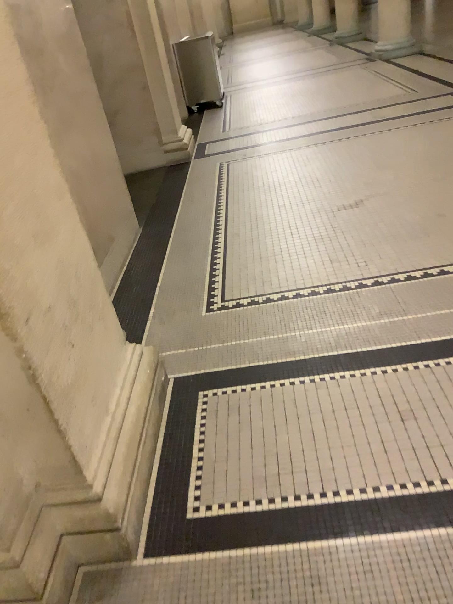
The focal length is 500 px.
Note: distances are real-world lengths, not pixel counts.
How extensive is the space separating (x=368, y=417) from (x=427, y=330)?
57cm

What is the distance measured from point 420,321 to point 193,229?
192cm

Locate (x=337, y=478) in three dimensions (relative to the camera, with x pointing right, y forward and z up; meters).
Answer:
(0.35, 1.56, -0.57)

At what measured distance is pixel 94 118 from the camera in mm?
3211

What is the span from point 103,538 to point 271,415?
2.37ft

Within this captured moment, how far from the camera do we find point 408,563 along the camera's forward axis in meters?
1.29

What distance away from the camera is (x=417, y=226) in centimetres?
300

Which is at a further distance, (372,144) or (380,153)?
(372,144)

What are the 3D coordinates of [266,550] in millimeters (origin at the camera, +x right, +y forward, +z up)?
(115, 1396, -712)

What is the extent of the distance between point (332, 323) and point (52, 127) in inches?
65.9

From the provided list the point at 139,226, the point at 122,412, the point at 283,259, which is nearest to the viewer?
the point at 122,412

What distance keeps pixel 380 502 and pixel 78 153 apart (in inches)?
94.0

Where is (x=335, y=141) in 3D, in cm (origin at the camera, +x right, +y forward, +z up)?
(109, 495, 153)

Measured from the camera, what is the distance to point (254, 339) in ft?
7.56

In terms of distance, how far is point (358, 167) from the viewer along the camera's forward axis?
13.5 ft

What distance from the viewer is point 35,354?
1.27m

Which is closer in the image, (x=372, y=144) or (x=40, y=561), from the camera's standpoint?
(x=40, y=561)

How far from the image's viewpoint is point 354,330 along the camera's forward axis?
2.23m

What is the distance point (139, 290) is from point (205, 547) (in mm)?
1753

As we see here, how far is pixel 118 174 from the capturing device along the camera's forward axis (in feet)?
11.2

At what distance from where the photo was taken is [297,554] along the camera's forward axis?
1.36 m

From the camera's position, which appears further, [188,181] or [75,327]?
[188,181]

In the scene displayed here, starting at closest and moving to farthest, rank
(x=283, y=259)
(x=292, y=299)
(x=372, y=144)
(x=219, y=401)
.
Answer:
(x=219, y=401) < (x=292, y=299) < (x=283, y=259) < (x=372, y=144)
